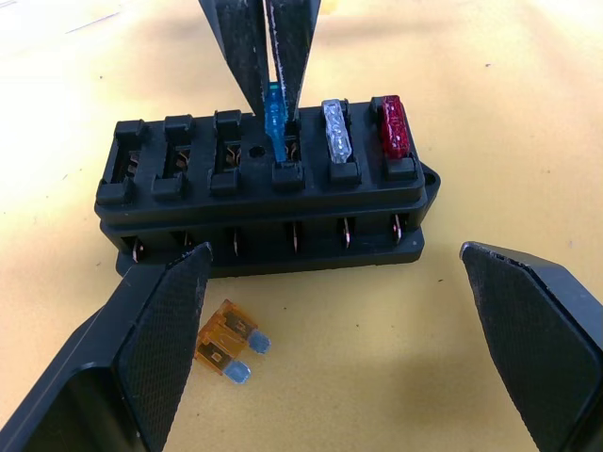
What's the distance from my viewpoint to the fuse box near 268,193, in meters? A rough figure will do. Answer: Estimated at 0.10 meters.
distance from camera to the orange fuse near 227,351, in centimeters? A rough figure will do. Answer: The camera is 10 centimeters from the orange fuse near 227,351.
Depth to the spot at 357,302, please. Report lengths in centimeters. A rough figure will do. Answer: Its depth is about 11 centimeters.
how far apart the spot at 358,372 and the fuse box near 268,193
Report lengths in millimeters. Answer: Around 54 millimeters.
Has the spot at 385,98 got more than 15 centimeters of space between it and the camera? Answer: No.
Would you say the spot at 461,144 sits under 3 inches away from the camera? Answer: No.
